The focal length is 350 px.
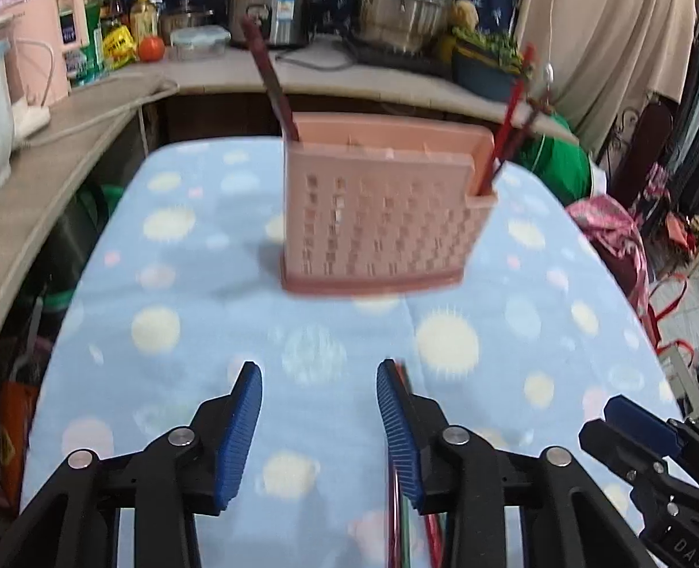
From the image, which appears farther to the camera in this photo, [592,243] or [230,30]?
[592,243]

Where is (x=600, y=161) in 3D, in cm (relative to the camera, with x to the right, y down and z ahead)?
(109.8, -51.0, 117.7)

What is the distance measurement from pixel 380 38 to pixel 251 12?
0.345 metres

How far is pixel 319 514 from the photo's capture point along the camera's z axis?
0.200 metres

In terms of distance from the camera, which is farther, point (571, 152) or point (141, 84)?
point (571, 152)

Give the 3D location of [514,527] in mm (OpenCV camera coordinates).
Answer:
(131, 185, 201)

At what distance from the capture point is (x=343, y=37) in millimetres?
1016

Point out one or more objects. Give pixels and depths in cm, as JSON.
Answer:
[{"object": "rice cooker", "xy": [268, 4], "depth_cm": 68.2}, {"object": "blue spotted cloth", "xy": [179, 364], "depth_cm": 25.3}, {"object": "pink utensil holder", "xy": [377, 214], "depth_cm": 26.2}, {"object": "dark red chopstick", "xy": [268, 82], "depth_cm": 16.9}, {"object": "tomato", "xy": [152, 48], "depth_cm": 65.2}]

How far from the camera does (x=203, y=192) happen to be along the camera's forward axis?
40.0cm

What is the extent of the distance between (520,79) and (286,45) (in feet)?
2.594

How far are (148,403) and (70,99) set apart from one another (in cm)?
61.2

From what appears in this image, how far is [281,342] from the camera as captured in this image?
28.3cm

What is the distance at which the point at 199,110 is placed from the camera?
711 mm

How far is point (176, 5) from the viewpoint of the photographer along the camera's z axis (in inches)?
30.50

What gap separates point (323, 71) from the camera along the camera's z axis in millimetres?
703

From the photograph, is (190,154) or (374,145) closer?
(374,145)

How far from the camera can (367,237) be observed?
279mm
